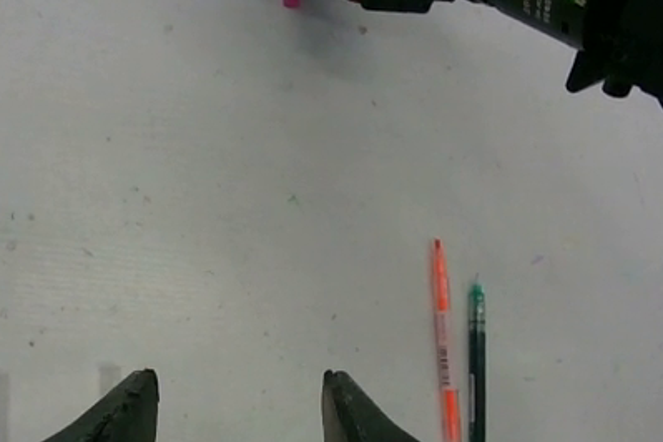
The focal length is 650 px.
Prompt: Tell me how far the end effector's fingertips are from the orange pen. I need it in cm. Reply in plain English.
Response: The distance separating the orange pen from the fingertips is 27.7 cm.

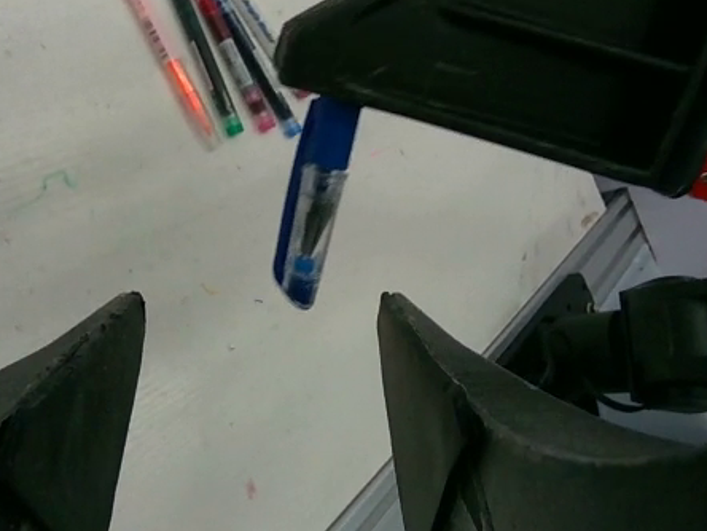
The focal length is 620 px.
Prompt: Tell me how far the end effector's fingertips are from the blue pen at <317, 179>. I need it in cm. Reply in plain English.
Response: The distance separating the blue pen at <317, 179> from the fingertips is 3.3 cm.

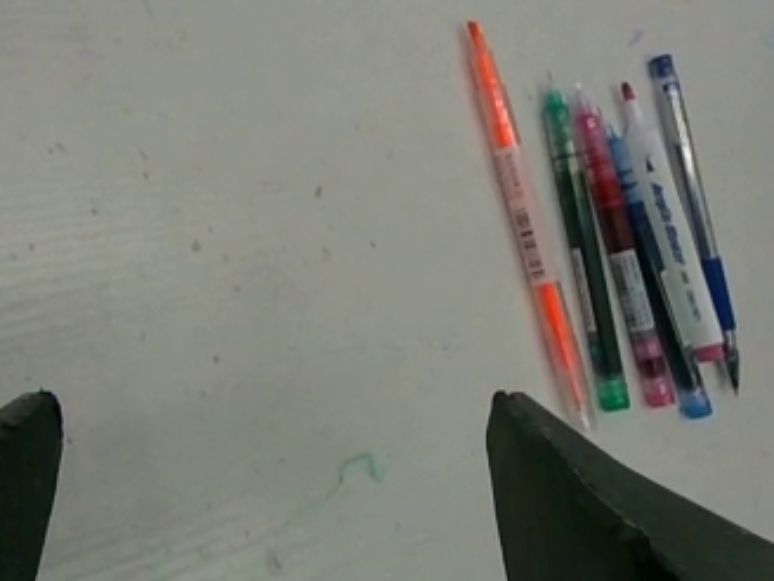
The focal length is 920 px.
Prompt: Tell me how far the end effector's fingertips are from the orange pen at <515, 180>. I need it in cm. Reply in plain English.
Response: The distance separating the orange pen at <515, 180> from the fingertips is 18.6 cm.

